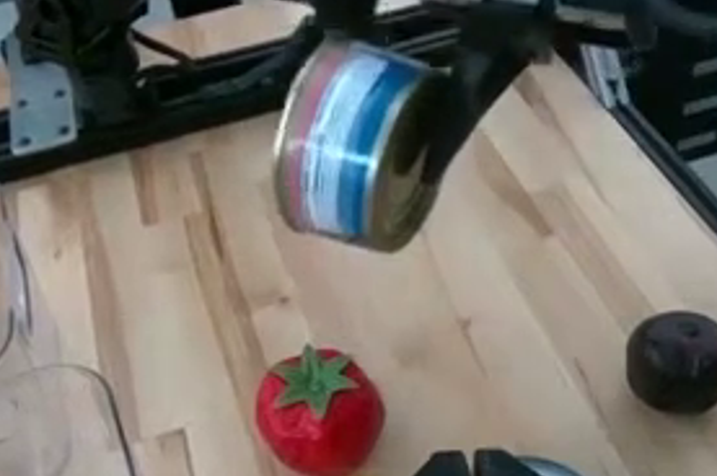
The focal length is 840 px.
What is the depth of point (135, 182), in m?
0.636
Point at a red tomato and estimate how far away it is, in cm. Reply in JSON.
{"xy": [317, 410], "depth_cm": 41.6}
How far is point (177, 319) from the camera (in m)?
0.542
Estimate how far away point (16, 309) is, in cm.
55.9
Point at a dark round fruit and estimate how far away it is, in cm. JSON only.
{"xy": [682, 360], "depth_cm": 43.4}
